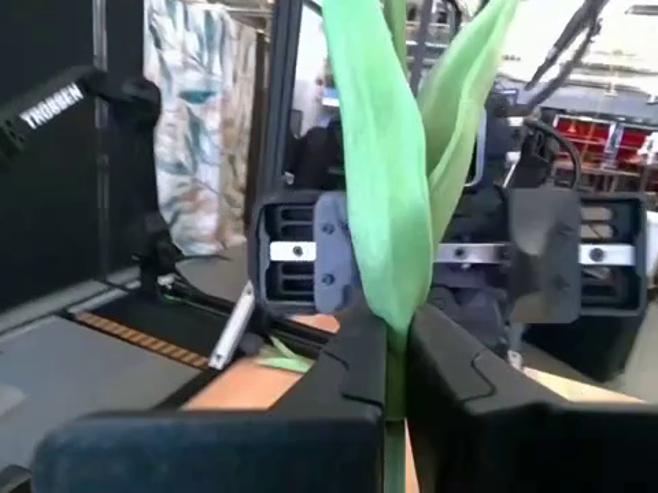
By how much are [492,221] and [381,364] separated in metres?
0.16

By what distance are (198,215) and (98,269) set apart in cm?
78.4

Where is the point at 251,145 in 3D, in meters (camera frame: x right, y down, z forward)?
(-0.613, -0.801, 3.518)

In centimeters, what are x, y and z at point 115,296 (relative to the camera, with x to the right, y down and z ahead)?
(-124.3, 29.1, 260.2)

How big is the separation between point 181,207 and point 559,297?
3.13 meters

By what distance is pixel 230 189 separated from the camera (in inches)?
135.27

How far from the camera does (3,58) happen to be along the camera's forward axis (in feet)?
6.28

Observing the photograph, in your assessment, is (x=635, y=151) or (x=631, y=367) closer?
(x=631, y=367)

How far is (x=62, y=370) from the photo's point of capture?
6.237 feet

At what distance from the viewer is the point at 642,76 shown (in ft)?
13.59

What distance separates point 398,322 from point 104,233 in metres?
2.94

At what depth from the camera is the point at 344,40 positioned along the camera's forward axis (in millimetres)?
98

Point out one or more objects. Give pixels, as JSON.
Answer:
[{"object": "green stem", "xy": [391, 397]}]

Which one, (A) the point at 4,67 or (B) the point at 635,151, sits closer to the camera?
(A) the point at 4,67

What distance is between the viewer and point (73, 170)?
2379 millimetres

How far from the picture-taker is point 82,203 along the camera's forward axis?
2496mm

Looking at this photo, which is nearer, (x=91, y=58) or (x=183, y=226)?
(x=91, y=58)

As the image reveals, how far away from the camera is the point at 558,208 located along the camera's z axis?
18.9cm
